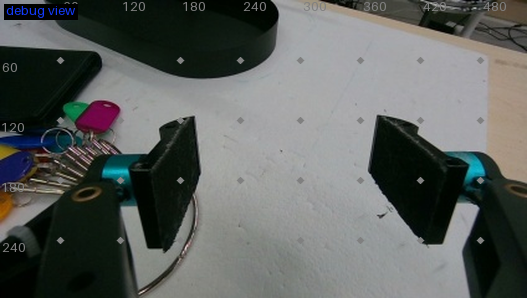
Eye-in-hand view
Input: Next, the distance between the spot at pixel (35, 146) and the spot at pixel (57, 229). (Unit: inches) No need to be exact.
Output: About 6 inches.
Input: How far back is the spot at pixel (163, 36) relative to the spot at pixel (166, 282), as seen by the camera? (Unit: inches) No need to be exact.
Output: About 6 inches.
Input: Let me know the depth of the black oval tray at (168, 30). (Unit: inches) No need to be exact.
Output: About 12 inches.
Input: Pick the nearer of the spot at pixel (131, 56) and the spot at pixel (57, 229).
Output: The spot at pixel (57, 229).
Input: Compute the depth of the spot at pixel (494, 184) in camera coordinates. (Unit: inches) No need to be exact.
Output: About 3 inches.
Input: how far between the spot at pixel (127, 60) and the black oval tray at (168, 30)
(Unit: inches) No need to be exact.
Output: About 3 inches.
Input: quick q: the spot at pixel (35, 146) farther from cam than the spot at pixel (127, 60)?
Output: No.
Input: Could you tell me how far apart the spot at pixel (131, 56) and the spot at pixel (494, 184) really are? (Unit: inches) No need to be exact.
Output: About 12 inches.
